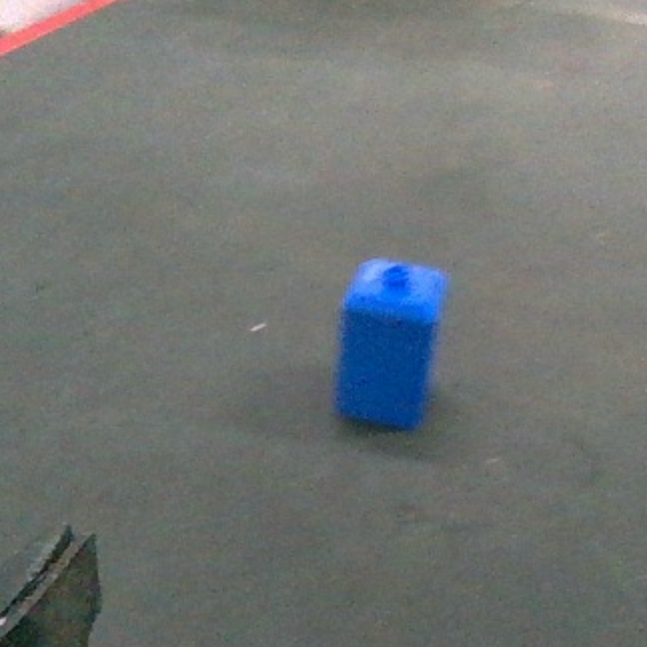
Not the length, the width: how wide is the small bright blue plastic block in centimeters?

about 4.6 centimetres

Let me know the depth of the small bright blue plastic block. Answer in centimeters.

about 38.1 centimetres

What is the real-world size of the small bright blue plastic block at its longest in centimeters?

about 8.4 centimetres

